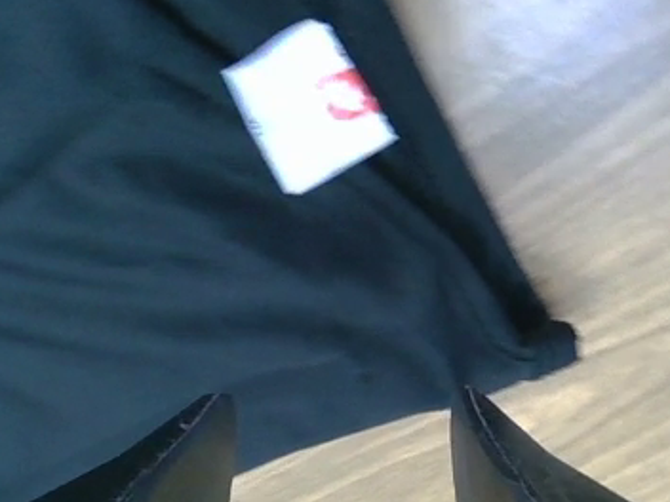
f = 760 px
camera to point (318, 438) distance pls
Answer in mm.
I'd estimate 225mm.

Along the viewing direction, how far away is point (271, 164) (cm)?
Close to 18.0cm.

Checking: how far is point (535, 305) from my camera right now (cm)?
I'd say 19.9cm.

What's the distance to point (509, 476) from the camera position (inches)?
That's 3.7in.

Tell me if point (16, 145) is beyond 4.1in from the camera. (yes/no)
Yes

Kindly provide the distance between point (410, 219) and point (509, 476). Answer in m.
Somewhere around 0.099m.

